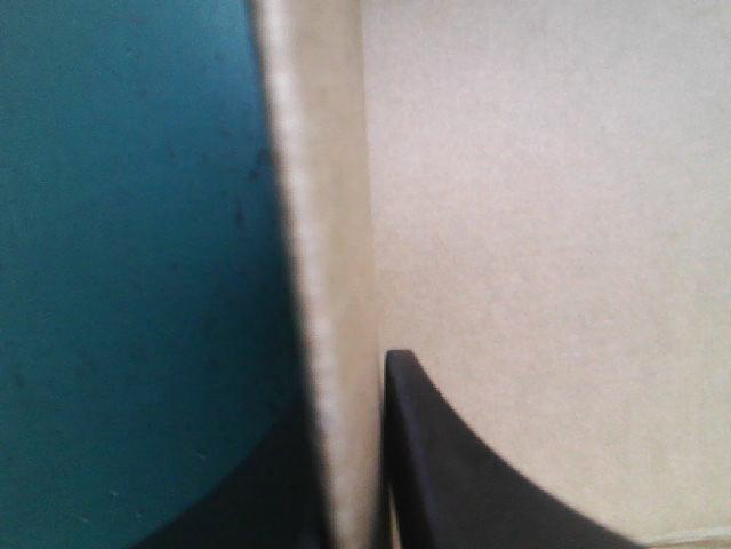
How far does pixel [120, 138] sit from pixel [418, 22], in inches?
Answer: 3.6
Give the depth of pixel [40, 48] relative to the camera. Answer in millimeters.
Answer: 158
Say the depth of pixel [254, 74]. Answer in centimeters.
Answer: 16.1
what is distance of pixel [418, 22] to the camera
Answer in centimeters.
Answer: 16.3
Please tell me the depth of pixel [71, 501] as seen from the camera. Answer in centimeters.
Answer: 18.2
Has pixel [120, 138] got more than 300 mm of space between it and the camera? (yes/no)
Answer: no
